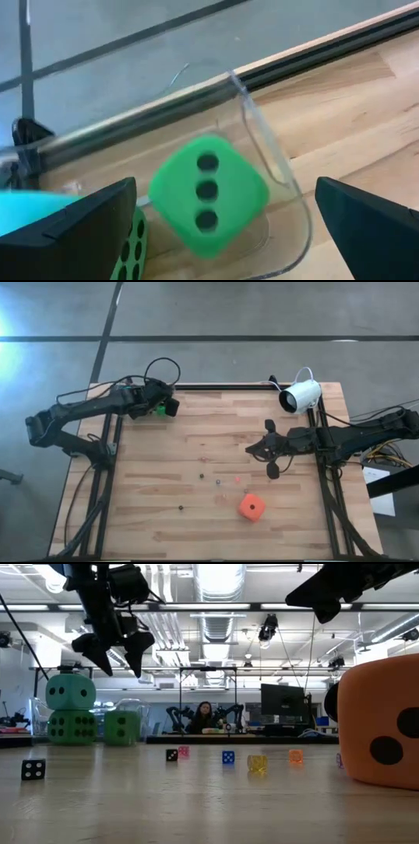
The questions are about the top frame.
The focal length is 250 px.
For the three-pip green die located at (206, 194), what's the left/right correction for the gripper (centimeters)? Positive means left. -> 0.9
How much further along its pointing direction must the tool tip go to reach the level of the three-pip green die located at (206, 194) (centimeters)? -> 6.1
